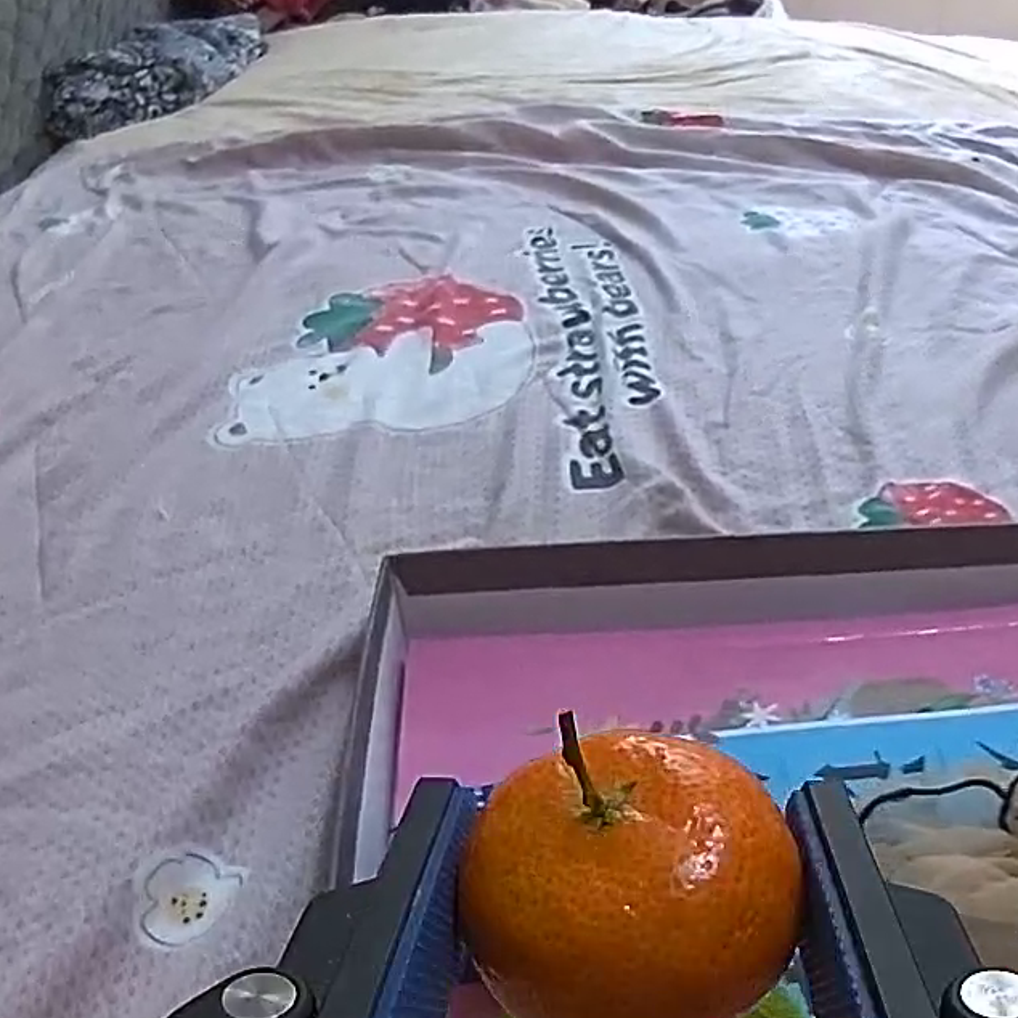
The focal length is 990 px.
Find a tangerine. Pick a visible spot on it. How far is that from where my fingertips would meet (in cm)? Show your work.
Where the fingertips would meet: pixel (638, 809), depth ≈ 13.1 cm
Tangerine: pixel (633, 866), depth ≈ 9.6 cm
Ahead = object depth − fingertip depth = 9.6 − 13.1 = -3.5 cm
Right of the fingertips ≈ 0.0 cm
Down from the fingertips ≈ -0.3 cm
Distance = √(ahead² + right² + down²) = √((-3.5)² + 0.0² + (-0.3)²) = 3.5 cm
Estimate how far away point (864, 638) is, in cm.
33.4
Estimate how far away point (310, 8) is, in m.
1.407
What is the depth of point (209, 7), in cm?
133.4
